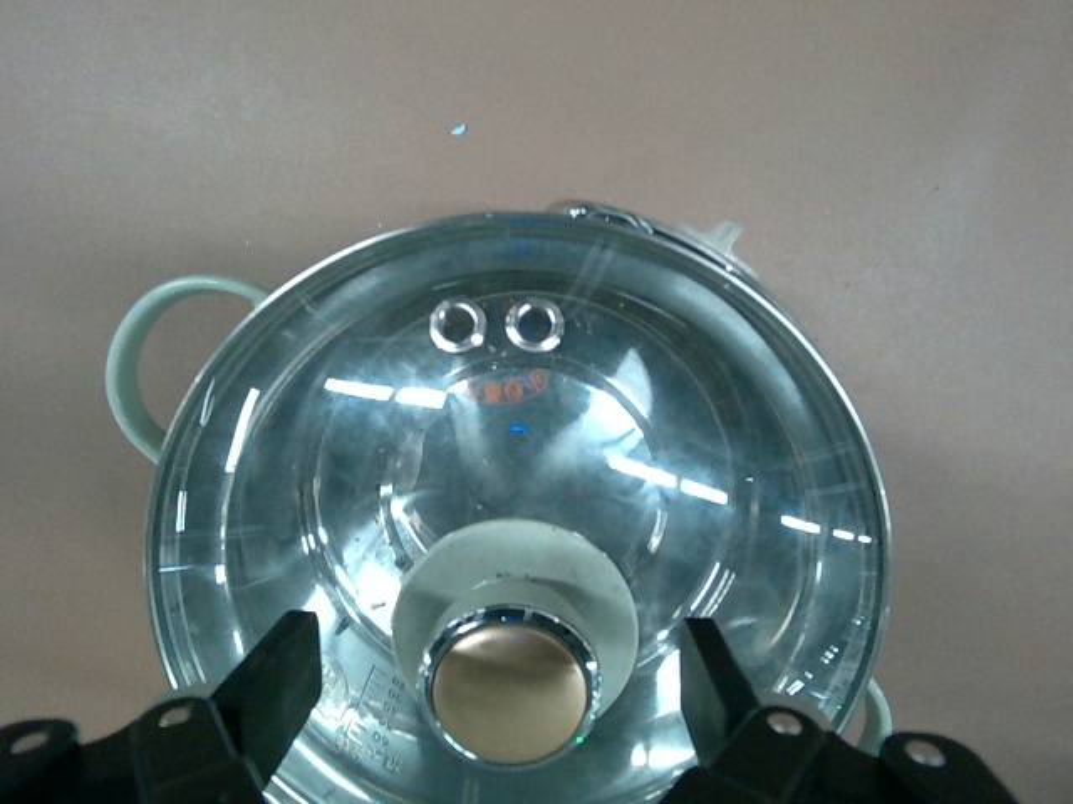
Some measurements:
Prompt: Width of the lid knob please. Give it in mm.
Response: 36 mm

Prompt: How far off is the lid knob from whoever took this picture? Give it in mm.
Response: 150 mm

